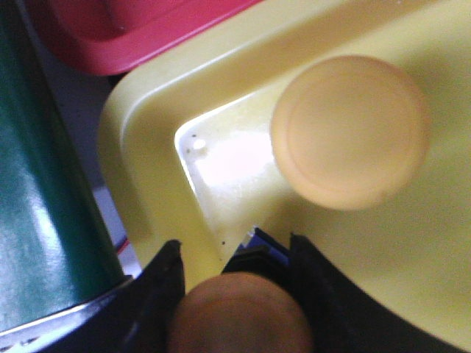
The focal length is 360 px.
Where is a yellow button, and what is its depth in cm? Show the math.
Position in the image: (350, 121)
Edges: (271, 132), (428, 132)
Span in pixels = 428 - 271 = 157 px
Physical span ≈ 3.8 cm
Distance from the camera = focal length · physical span / span in pixels = 360 · 3.8 / 157 = 8.7 cm
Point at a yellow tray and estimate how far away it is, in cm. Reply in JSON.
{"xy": [192, 174], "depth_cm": 18.3}
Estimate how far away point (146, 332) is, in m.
0.070
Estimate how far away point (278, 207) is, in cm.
17.6
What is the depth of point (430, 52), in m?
0.156
